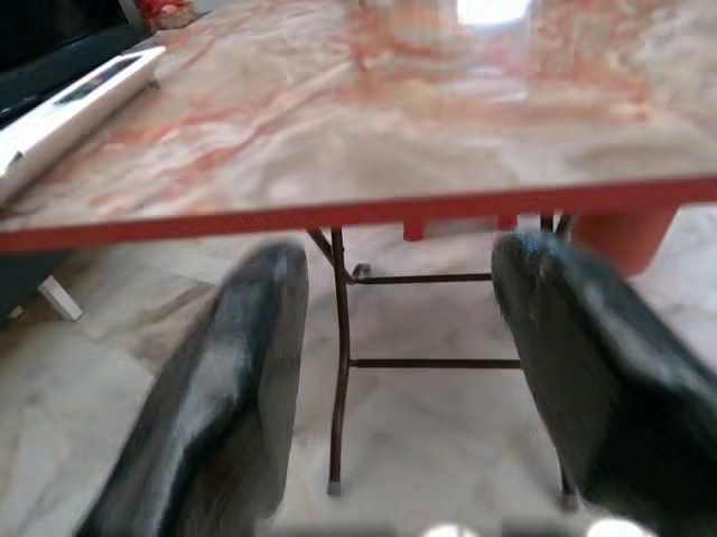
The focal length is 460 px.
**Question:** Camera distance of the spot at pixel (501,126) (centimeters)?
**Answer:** 28.5 cm

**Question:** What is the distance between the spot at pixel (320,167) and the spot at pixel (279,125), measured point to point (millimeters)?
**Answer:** 90 mm

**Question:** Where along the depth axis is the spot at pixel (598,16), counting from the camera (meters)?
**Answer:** 0.419 m

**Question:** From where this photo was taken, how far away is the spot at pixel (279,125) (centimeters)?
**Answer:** 35.7 cm

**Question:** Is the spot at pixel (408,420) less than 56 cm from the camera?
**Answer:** Nope

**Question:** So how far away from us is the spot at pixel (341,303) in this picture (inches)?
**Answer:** 33.9 in

